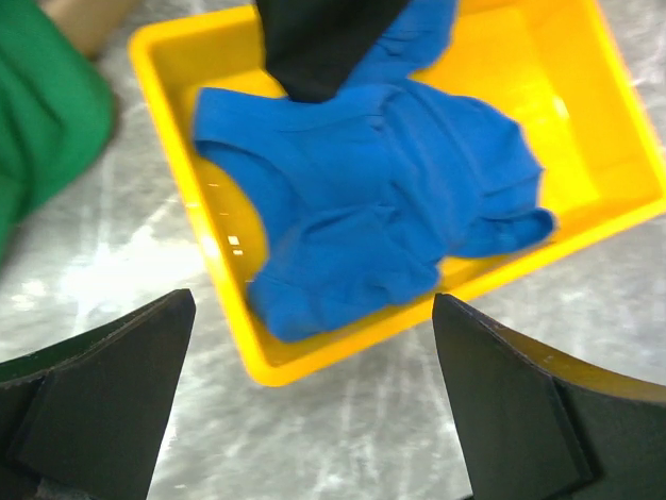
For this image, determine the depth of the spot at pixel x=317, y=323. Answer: 289 mm
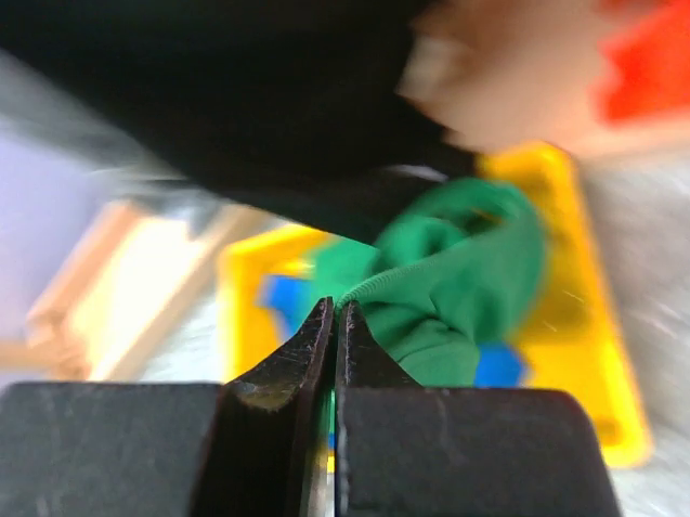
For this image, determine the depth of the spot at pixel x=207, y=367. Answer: 565 mm
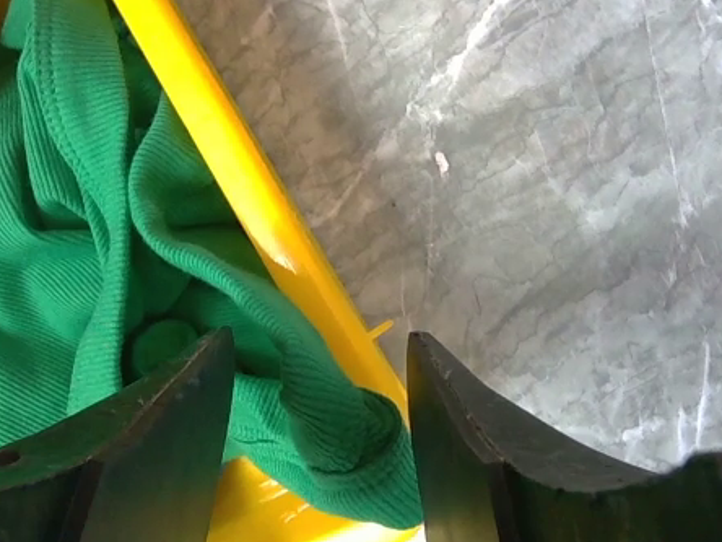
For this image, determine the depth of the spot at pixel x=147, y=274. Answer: 177 mm
